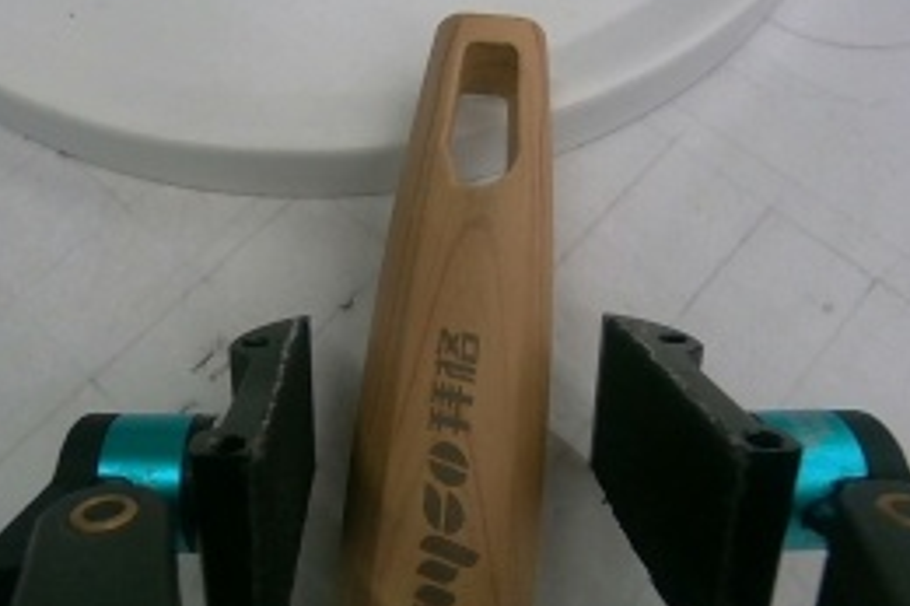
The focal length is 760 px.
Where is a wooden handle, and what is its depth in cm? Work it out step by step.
Pixel: (460, 401)
Edges: (361, 387), (546, 406)
Size in the image = sqrt((546 - 361)^2 + (406 - 387)^2) = 186 px
Physical size: about 2.2 cm
Depth = focal length * physical size / size in the image = 760 * 2.2 / 186 = 9.0 cm
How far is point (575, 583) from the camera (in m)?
0.103
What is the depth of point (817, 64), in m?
0.135
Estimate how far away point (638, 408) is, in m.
0.082
